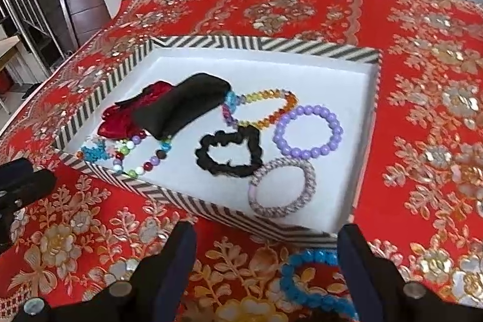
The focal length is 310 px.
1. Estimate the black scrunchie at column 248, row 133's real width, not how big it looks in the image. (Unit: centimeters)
Roughly 6.3 centimeters.
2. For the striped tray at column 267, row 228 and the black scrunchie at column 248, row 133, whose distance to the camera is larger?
The black scrunchie, by depth.
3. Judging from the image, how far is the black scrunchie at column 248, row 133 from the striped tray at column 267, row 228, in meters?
The distance is about 0.109 meters.
